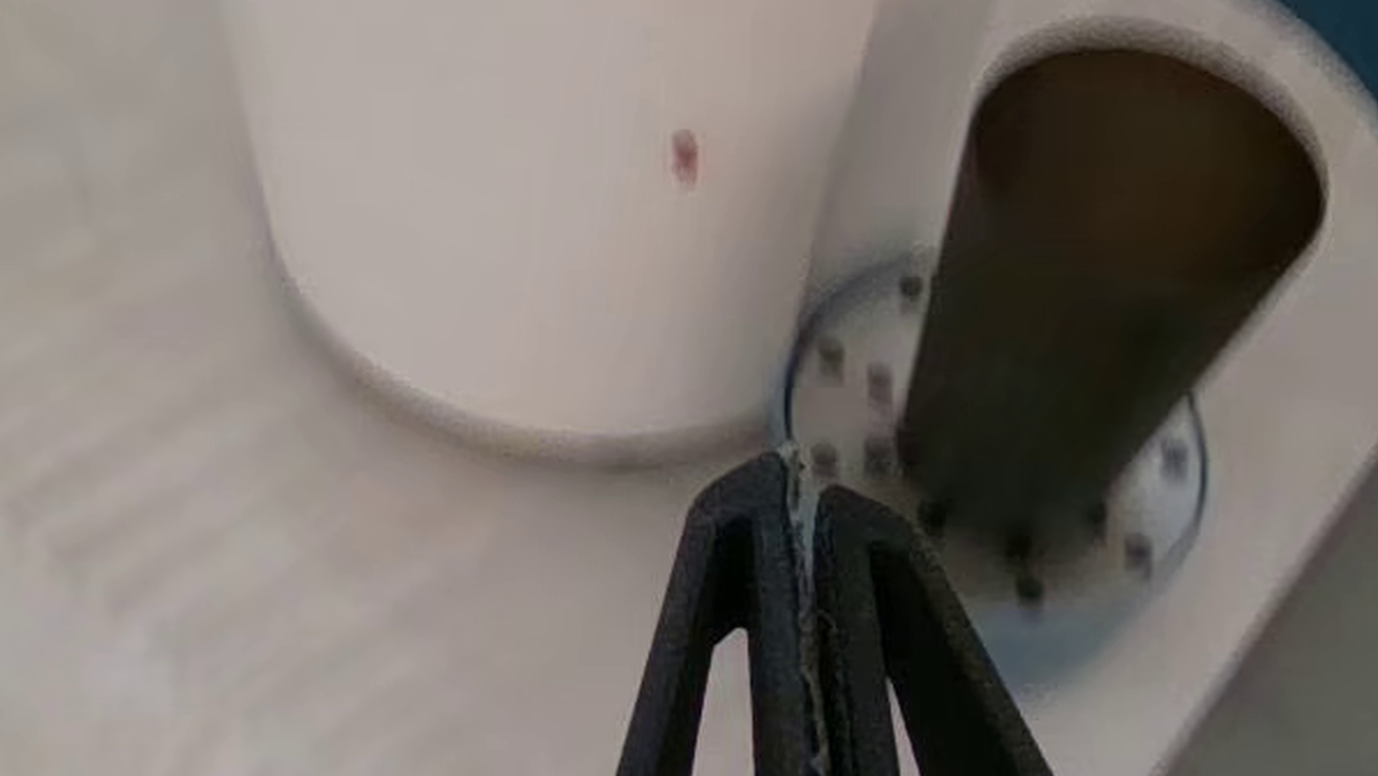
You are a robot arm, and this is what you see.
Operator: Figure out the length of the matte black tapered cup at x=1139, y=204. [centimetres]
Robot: 11.8
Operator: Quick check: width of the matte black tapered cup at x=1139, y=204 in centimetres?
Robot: 6.8
